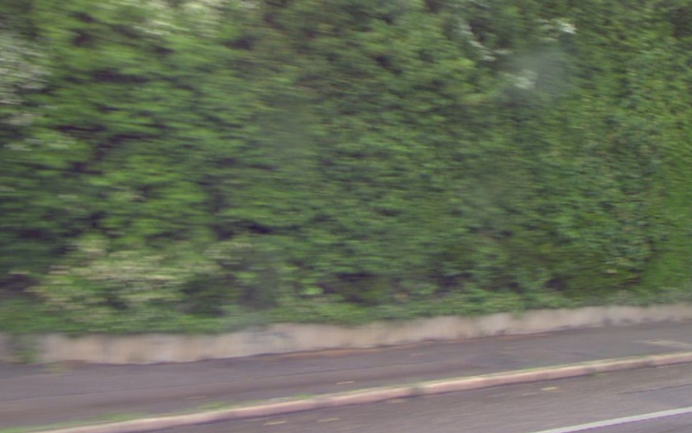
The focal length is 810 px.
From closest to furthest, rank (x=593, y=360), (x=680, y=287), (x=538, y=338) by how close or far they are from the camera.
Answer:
(x=593, y=360) → (x=538, y=338) → (x=680, y=287)

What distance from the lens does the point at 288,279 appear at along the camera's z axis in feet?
31.2

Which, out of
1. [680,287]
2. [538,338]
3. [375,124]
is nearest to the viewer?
[375,124]

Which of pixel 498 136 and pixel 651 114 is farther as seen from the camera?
pixel 651 114

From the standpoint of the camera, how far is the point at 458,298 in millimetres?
11107

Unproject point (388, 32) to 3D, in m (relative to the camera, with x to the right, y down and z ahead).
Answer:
(0.50, -2.23, 10.49)

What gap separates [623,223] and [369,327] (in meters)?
5.05

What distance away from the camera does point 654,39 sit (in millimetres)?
14076

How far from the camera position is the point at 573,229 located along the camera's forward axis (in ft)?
40.8

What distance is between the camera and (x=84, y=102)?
8.24 meters

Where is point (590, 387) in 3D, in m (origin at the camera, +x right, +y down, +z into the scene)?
(2.36, 1.61, 8.37)

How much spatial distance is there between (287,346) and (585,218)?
540cm

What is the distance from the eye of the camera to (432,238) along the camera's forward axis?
35.2ft

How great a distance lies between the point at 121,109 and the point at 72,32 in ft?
4.07

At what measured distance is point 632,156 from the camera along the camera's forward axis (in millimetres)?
13192

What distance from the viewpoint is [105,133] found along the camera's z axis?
27.7 feet

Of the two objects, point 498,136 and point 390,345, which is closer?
point 390,345

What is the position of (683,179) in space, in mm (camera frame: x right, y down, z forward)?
(5452, -588, 14231)

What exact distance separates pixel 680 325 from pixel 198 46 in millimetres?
8294

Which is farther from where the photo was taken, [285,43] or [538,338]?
[538,338]

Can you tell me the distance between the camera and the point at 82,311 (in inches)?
318

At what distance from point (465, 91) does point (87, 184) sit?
17.5 feet

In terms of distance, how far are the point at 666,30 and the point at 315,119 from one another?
7.66m
